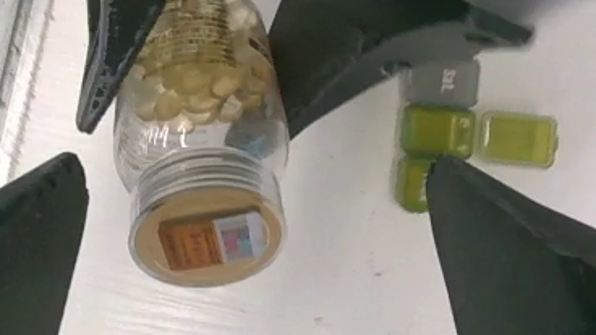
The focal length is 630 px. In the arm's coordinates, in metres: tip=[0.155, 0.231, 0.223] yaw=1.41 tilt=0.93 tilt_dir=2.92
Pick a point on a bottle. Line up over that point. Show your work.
Bottle: pixel (200, 114)
Going straight down, the gripper lands at: (256, 165)
Error right in the picture ≈ -0.014 m
Error up in the picture ≈ 0.013 m
Picture right, in the arm's axes = (cos(yaw), sin(yaw)) = (cos(1.41), sin(1.41)) = (0.160, 0.987)
Picture up, in the arm's axes = (-sin(yaw), cos(yaw)) = (-0.987, 0.160)
Move = error right × picture right + error up × picture up = -0.014 × (0.160, 0.987) + 0.013 × (-0.987, 0.160) = (-0.015, -0.012) m
New position = tip + move = (0.155, 0.231) + (-0.015, -0.012) = (0.140, 0.219) m
Distance to move = √((-0.015)² + (-0.012)²) = 0.019 m
Lined up before the move (within 0.02 m)? 0.019 < 0.02, so yes
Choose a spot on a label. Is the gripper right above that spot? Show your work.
Label: pixel (195, 243)
Going straight down, the gripper lands at: (256, 165)
Error right in the picture ≈ -0.015 m
Error up in the picture ≈ -0.020 m
Picture right, in the arm's axes = (cos(yaw), sin(yaw)) = (cos(1.41), sin(1.41)) = (0.160, 0.987)
Picture up, in the arm's axes = (-sin(yaw), cos(yaw)) = (-0.987, 0.160)
Move = error right × picture right + error up × picture up = -0.015 × (0.160, 0.987) + (-0.020) × (-0.987, 0.160) = (0.017, -0.018) m
New position = tip + move = (0.155, 0.231) + (0.017, -0.018) = (0.172, 0.213) m
Distance to move = √(0.017² + (-0.018)²) = 0.025 m
Lined up (within 0.02 m)? 0.025 ≥ 0.02, so no
